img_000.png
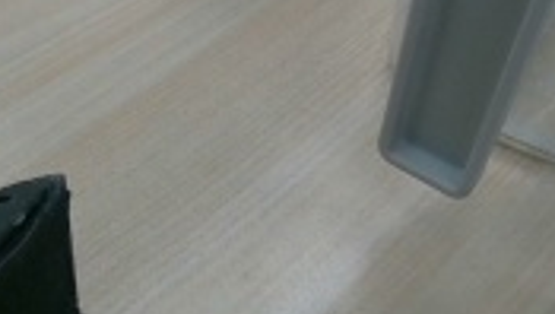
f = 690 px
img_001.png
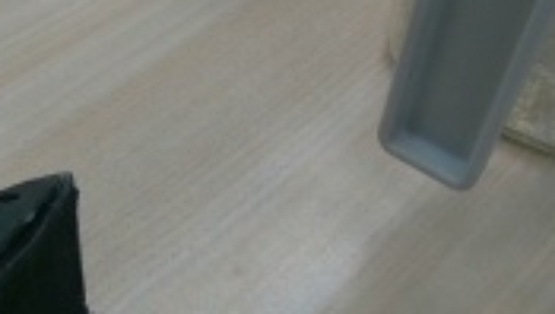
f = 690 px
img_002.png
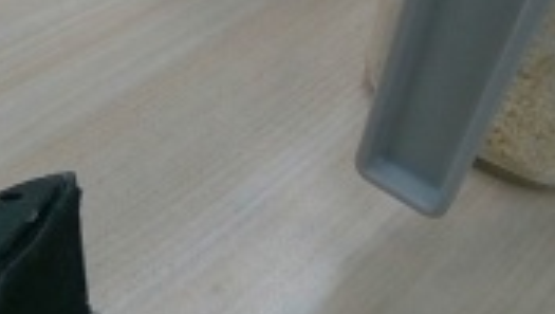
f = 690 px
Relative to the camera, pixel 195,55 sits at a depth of 196 millimetres.
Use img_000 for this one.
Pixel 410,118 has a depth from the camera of 136 millimetres.
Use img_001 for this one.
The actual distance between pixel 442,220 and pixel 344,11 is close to 73 millimetres.
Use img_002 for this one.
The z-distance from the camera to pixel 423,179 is 137 millimetres.
